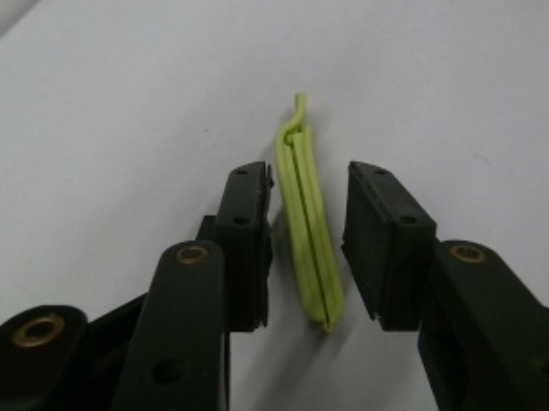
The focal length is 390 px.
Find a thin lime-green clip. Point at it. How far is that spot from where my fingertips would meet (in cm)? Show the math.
Where the fingertips would meet: at (316, 202), depth ≈ 11.2 cm
Thin lime-green clip: at (316, 271), depth ≈ 9.7 cm
Forward = object depth - fingertip depth = 9.7 - 11.2 = -1.5 cm
Right of the fingertips ≈ -0.1 cm
Down from the fingertips ≈ 1.7 cm
Total distance = √(forward² + right² + down²) = √((-1.5)² + (-0.1)² + 1.7²) = 2.3 cm
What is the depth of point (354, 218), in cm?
9.2
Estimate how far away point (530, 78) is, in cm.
13.1
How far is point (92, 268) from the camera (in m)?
0.112
